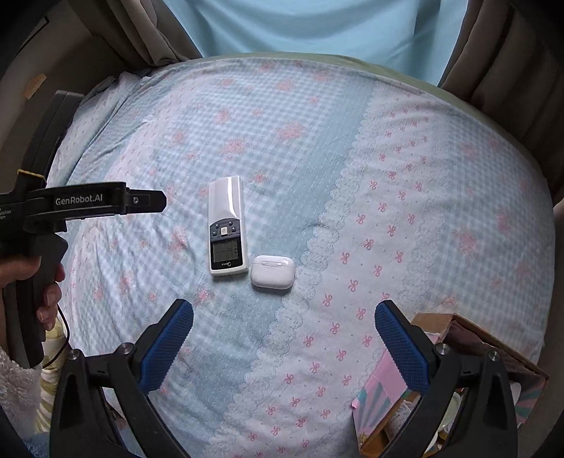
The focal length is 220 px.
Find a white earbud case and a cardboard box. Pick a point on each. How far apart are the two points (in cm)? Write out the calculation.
White earbud case: pixel (273, 272), depth ≈ 27.7 cm
Cardboard box: pixel (376, 401), depth ≈ 17.2 cm
Difference across the image ≈ 17.9 cm
Depth difference = 27.7 - 17.2 = 10.5 cm
Distance = √(difference across the image² + depth difference²) = √(17.9² + 10.5²) = 20.8 cm
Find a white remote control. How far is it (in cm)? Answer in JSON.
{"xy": [226, 218], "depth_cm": 30.9}
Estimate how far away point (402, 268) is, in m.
0.26
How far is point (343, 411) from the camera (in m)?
0.22
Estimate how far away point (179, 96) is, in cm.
46.7
